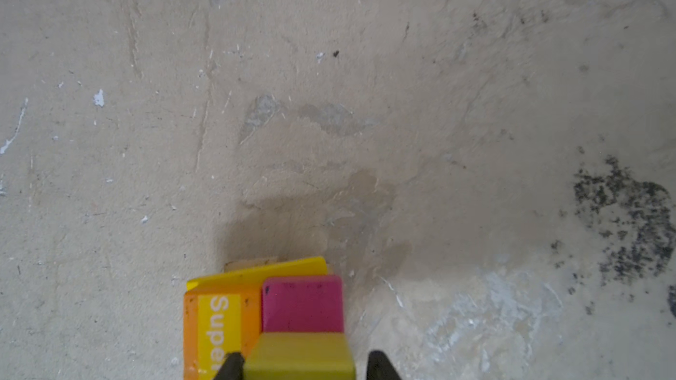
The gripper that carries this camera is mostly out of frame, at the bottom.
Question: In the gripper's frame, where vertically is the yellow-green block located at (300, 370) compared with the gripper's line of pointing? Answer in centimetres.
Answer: 1.0 up

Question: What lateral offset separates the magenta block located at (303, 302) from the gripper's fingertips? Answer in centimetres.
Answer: 0.1 right

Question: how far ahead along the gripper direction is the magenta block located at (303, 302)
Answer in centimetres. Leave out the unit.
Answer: 2.4

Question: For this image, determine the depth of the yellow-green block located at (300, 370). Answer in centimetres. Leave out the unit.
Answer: 8.4

